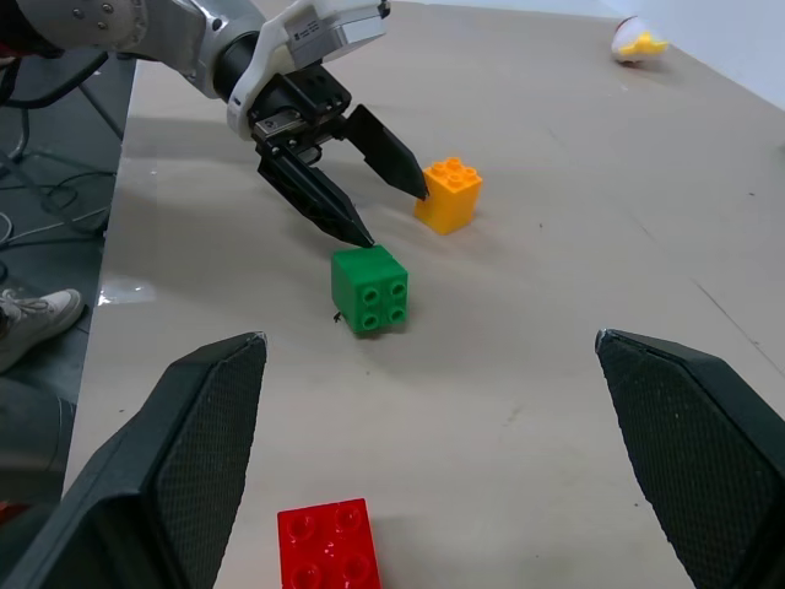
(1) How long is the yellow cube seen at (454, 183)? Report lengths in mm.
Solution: 49 millimeters
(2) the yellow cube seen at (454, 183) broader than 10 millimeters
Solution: yes
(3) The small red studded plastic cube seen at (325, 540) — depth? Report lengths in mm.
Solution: 146 millimeters
